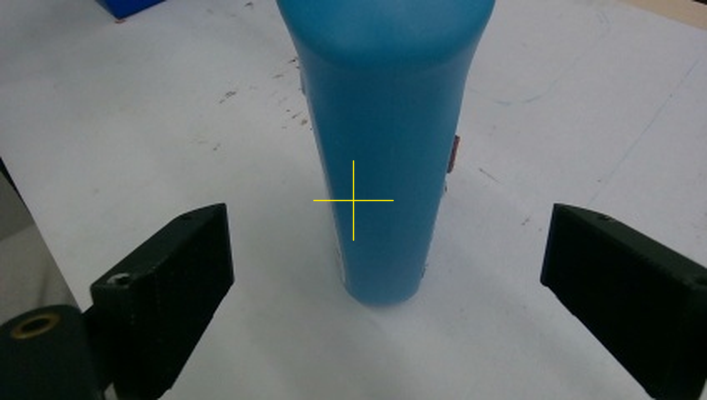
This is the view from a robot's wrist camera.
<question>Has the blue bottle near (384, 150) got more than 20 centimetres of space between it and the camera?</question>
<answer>nope</answer>
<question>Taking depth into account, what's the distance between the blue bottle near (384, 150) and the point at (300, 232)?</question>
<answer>about 13.9 centimetres</answer>
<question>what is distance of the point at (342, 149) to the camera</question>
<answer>about 9.8 centimetres</answer>
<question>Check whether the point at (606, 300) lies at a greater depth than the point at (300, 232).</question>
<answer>nope</answer>
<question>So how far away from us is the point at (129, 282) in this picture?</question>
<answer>about 6.3 centimetres</answer>
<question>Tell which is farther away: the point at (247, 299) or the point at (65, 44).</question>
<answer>the point at (65, 44)</answer>
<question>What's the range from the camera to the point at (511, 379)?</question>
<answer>about 17.3 centimetres</answer>
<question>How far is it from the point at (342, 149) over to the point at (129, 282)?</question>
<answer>about 5.8 centimetres</answer>
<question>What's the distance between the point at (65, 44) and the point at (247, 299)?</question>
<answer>about 34.5 centimetres</answer>
